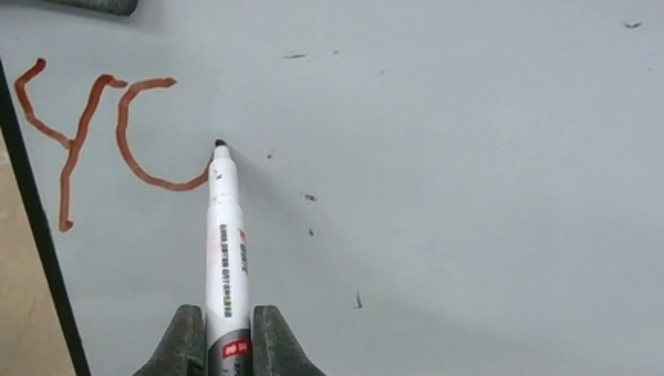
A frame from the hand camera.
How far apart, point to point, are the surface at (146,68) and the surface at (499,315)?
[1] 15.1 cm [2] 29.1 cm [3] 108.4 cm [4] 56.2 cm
1
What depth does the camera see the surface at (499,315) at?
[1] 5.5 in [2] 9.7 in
2
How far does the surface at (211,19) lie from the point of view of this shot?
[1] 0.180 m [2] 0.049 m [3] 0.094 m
1
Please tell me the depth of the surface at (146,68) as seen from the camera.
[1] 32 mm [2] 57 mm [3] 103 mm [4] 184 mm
4
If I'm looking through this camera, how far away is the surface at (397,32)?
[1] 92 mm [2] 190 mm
2
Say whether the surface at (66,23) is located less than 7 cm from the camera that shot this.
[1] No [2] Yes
1
